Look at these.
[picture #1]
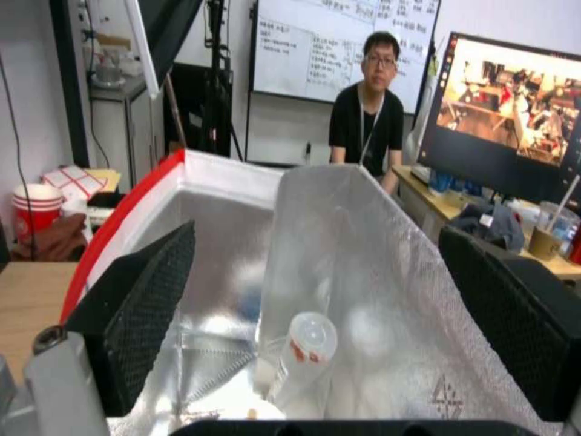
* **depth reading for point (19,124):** 0.86m
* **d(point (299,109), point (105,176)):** 1.76m
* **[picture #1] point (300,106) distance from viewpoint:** 2.57m
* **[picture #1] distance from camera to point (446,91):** 1.10m
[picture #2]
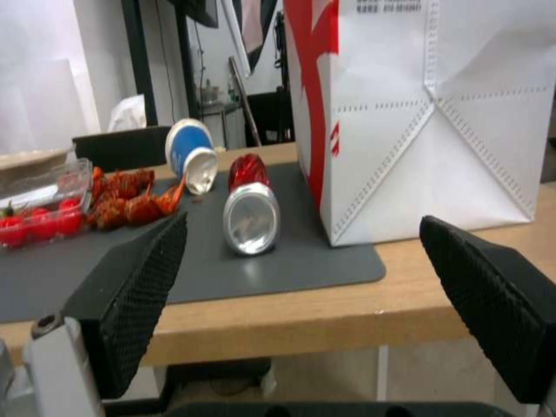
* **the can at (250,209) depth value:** 0.26m
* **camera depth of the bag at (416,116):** 0.24m
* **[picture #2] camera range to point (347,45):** 0.22m
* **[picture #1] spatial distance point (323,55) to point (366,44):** 0.77m
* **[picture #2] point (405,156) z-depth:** 0.24m
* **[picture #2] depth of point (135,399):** 1.10m
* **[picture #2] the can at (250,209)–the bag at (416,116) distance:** 0.16m
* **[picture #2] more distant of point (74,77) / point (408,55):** point (74,77)
